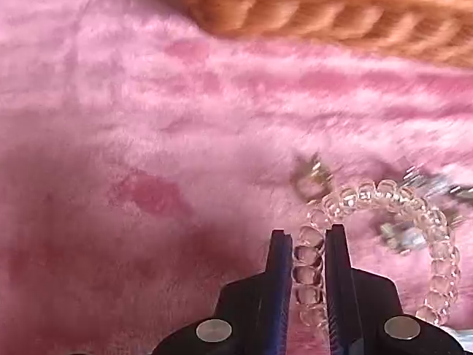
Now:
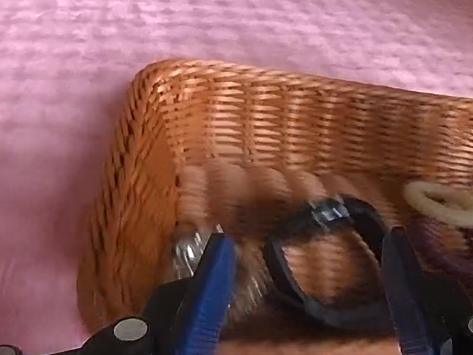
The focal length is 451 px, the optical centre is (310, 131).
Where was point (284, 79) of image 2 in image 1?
out of view
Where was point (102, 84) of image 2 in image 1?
out of view
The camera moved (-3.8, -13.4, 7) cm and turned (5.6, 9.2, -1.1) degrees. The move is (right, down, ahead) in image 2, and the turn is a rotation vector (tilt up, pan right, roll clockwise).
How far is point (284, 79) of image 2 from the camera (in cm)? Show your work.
In image 1: out of view, so can't triangulate
Depth: about 27.7 cm
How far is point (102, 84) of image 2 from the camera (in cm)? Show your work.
In image 1: out of view, so can't triangulate
Depth: about 32.0 cm
